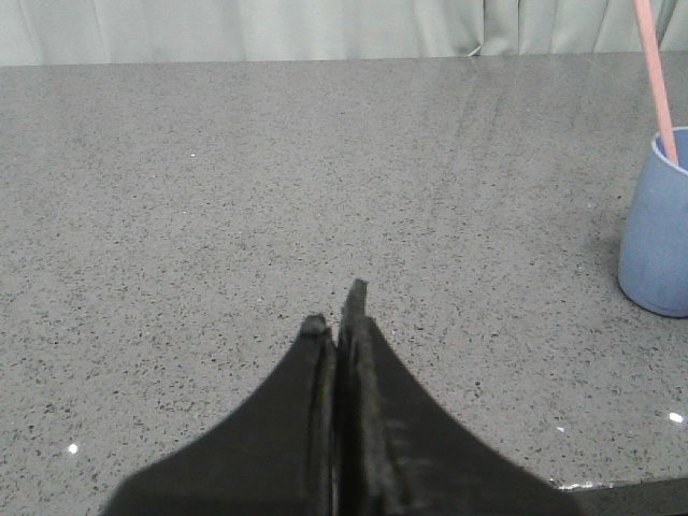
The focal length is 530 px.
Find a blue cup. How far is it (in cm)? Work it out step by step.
Position in the image: (653, 260)
Edges: (653, 140), (653, 311)
Size in pixels = 311 - 140 = 171 px
Physical size ≈ 11.2 cm
Distance = focal length · physical size / size in pixels = 530 · 11.2 / 171 = 34.7 cm
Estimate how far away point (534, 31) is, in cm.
77.3
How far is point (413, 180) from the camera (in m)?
0.490
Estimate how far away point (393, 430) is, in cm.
7.3
